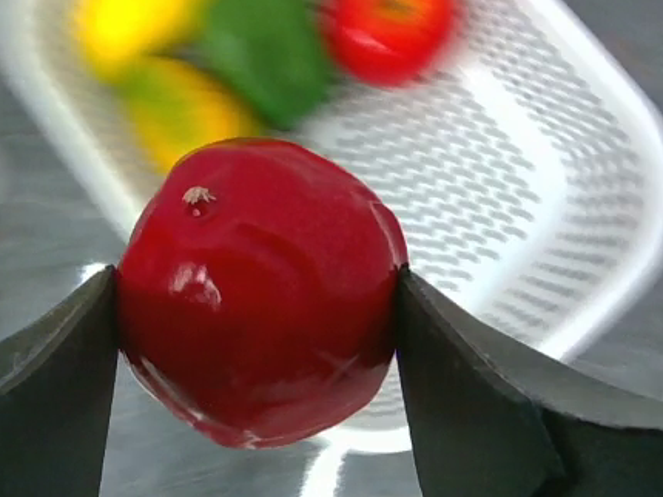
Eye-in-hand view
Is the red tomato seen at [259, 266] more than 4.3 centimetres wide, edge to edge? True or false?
True.
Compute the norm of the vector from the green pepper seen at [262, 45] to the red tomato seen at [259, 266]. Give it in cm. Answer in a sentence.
The distance from the green pepper seen at [262, 45] to the red tomato seen at [259, 266] is 24.4 centimetres.
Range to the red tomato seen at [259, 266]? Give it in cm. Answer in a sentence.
In this image, the depth of the red tomato seen at [259, 266] is roughly 12.0 centimetres.
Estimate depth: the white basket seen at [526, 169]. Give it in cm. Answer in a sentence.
The white basket seen at [526, 169] appears at a camera distance of 37.7 centimetres.
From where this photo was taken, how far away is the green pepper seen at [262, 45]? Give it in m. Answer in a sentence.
Seen from the camera, the green pepper seen at [262, 45] lies at a depth of 0.341 metres.
